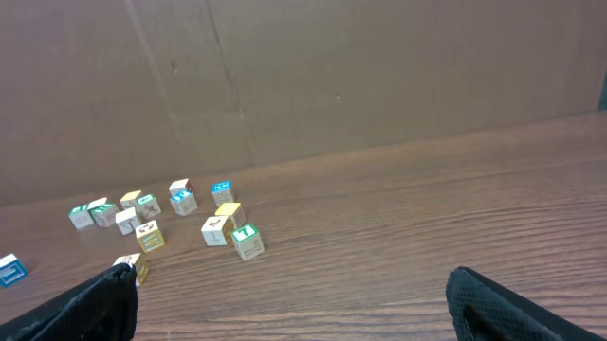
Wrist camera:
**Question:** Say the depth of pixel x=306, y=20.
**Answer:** ~52.8 centimeters

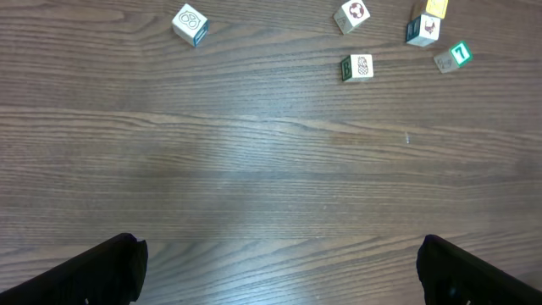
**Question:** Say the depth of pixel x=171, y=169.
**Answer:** ~34.3 centimeters

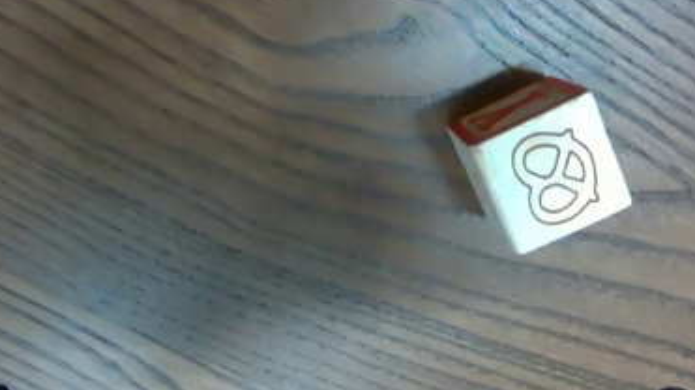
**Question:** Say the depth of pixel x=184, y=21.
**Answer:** ~16.0 centimeters

